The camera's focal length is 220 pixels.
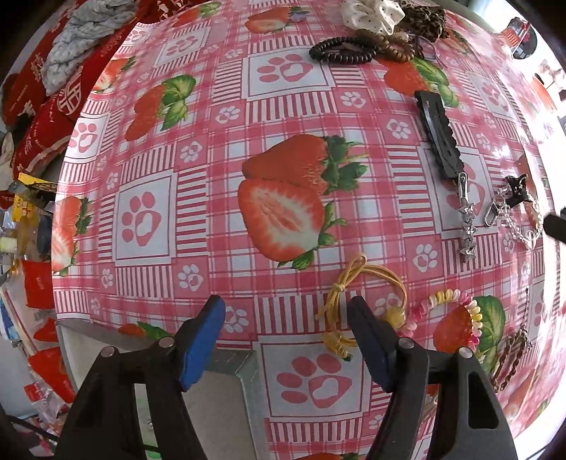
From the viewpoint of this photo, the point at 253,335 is 5.1 inches away.
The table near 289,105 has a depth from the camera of 5.6 inches.
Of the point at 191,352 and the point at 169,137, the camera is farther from the point at 169,137.
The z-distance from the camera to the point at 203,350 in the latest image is 3.1 inches.
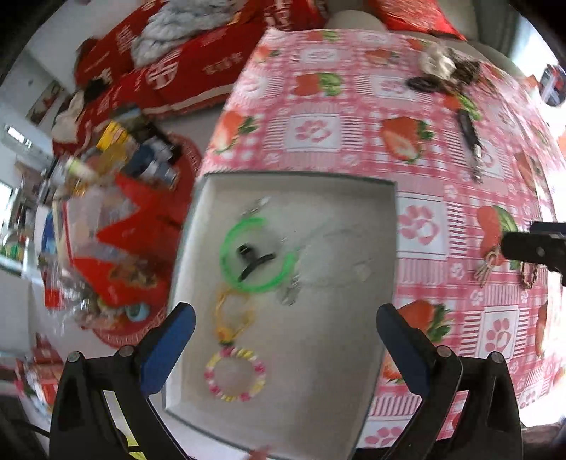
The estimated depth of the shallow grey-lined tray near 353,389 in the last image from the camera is 6.7 inches.
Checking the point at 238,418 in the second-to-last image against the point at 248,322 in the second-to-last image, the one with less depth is the point at 238,418 in the second-to-last image.
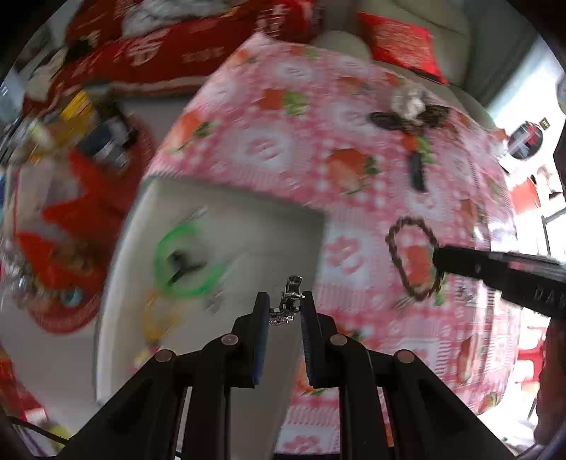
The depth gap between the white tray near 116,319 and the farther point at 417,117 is 6.2 inches.
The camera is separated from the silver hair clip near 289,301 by 4.9 inches.
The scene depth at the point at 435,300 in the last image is 9.5 inches.
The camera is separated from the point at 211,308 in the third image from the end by 3.8 inches.
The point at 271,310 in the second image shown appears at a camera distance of 8.2 inches.
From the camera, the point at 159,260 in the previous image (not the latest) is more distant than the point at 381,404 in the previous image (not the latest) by 10.8 inches.
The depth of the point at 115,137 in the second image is 19.0 inches.
